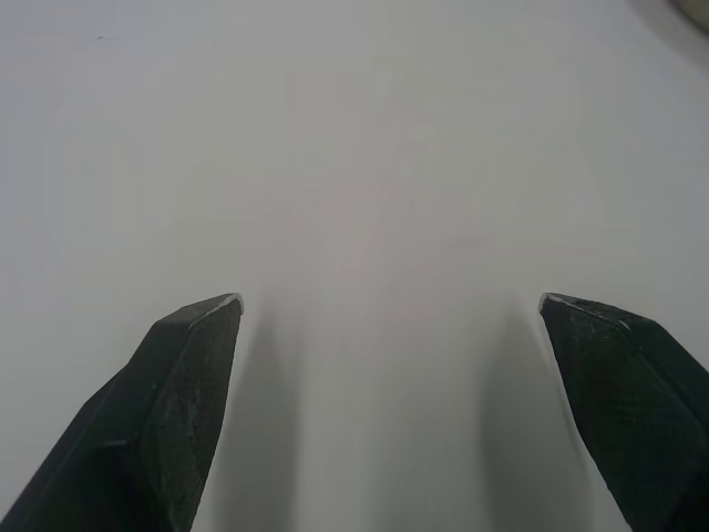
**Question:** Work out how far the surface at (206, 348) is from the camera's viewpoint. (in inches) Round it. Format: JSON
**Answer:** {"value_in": 3}

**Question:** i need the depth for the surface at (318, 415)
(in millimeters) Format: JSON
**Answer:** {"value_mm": 104}

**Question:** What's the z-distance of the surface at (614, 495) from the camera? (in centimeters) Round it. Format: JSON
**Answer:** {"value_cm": 7}

